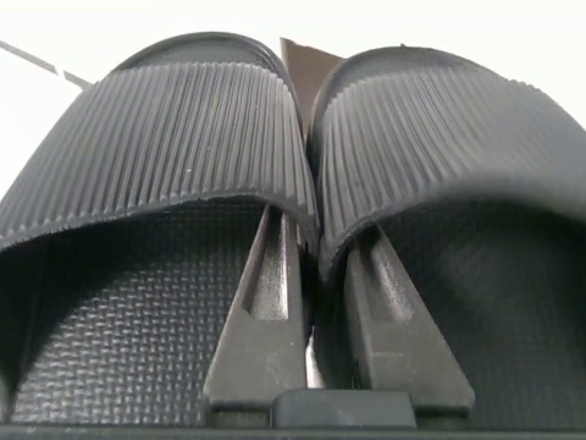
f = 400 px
what is distance of the point at (50, 344) to the camera -> 10.8 cm
Compute the norm of the vector from the point at (130, 293) to the point at (37, 291). -> 2.6 cm
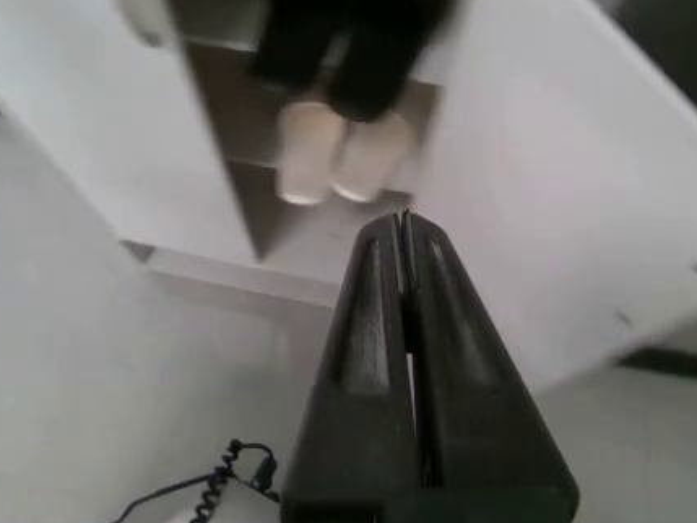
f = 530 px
what is distance of the grey floor near (8, 343) to the camera -> 113.9 cm
Compute the norm of the vector from the grey floor near (8, 343) to the point at (356, 80). -> 99.1 cm
